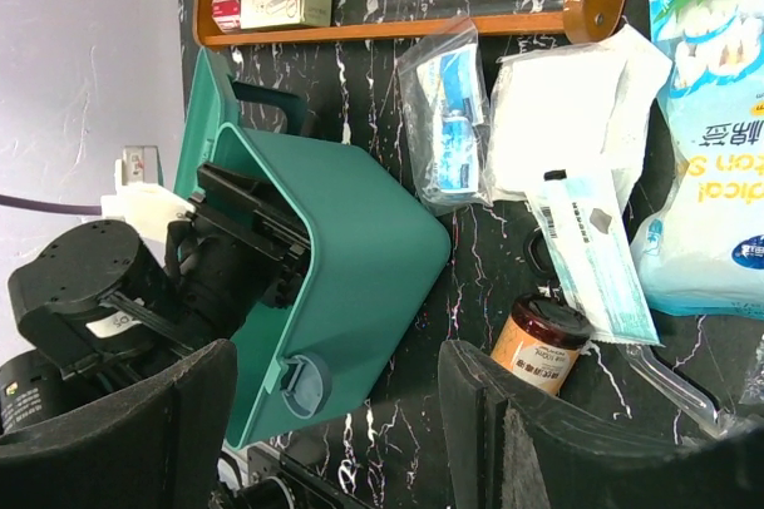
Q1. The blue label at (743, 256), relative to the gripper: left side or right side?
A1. Right.

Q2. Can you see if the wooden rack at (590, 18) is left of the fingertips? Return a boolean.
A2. False

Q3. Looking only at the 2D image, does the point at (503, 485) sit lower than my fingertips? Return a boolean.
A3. True.

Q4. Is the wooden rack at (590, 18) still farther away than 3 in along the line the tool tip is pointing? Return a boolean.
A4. True

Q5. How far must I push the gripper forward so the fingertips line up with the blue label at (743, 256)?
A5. 5.3 cm.

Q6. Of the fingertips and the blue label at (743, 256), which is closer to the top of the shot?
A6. The blue label at (743, 256).

